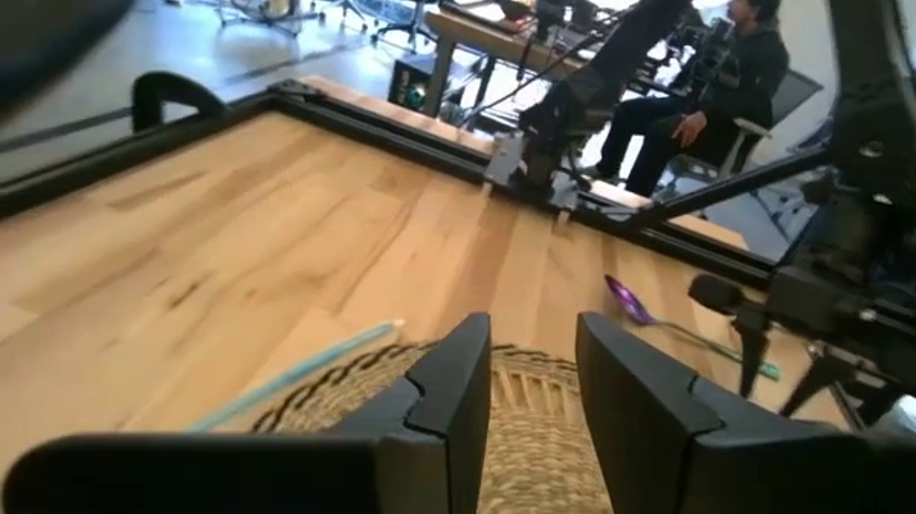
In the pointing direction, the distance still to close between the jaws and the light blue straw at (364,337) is 23 cm.
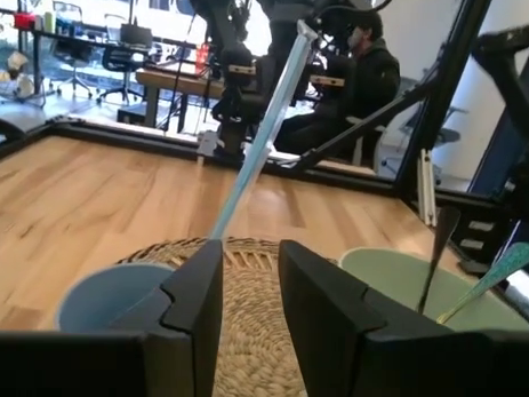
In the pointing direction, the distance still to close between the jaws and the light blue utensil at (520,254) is 20 cm.
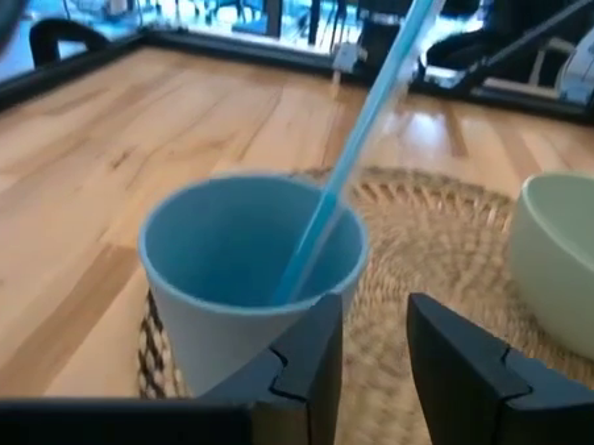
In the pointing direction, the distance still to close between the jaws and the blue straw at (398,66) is 7 cm.
